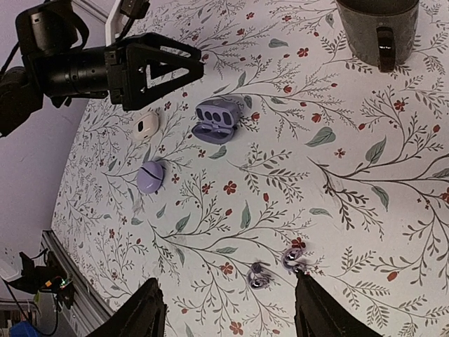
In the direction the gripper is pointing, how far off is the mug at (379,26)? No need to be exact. 13 centimetres
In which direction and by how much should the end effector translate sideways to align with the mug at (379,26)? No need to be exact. right by 14 centimetres
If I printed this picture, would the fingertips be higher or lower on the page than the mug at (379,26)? lower
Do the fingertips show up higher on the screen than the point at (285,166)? no
